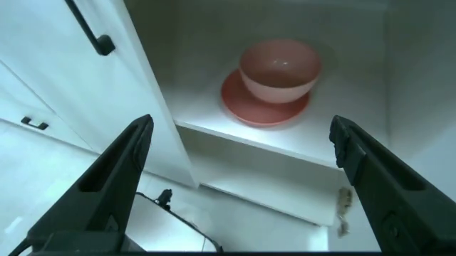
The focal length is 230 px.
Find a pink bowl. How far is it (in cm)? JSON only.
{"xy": [281, 64], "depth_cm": 43.8}
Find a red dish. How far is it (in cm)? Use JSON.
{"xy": [258, 113], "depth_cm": 40.0}
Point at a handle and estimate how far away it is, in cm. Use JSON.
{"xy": [103, 45], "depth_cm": 28.2}
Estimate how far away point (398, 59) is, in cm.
40.1
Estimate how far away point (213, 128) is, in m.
0.41
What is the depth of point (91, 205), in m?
0.07
